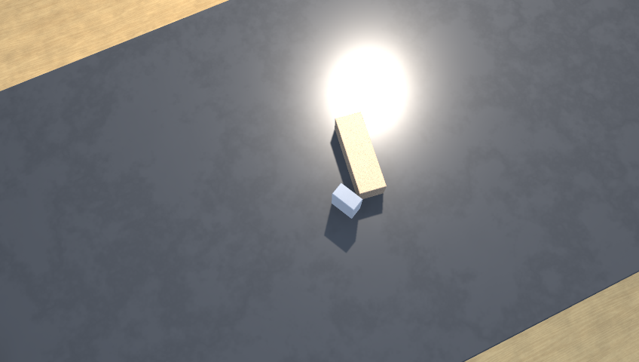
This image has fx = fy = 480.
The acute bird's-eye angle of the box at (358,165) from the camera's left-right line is 74 deg.
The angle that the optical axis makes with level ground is 74 deg.
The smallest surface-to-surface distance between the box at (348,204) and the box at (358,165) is 0.8 cm.
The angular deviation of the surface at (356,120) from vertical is 90 deg.
